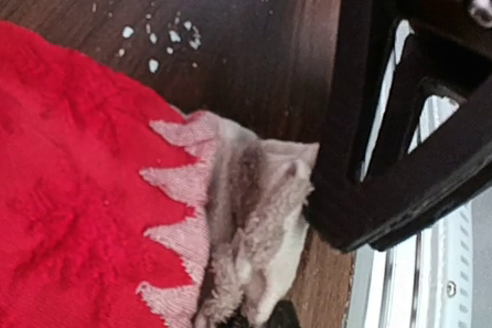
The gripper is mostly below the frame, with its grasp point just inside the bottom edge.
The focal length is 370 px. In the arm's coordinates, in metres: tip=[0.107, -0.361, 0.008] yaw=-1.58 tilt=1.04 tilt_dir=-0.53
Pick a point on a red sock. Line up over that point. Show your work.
Red sock: pixel (50, 231)
Spot straight below the gripper: (239, 313)
Error right in the picture ≈ -0.057 m
Error up in the picture ≈ 0.016 m
Picture right, in the arm's axes = (cos(yaw), sin(yaw)) = (cos(-1.58), sin(-1.58)) = (-0.009, -1.000)
Picture up, in the arm's axes = (-sin(yaw), cos(yaw)) = (1.000, -0.009)
Move = error right × picture right + error up × picture up = -0.057 × (-0.009, -1.000) + 0.016 × (1.000, -0.009) = (0.017, 0.057) m
New position = tip + move = (0.107, -0.361) + (0.017, 0.057) = (0.124, -0.304) m
Distance to move = √(0.017² + 0.057²) = 0.059 m
Lined up to begin with (within 0.02 m)? 0.059 ≥ 0.02, so no
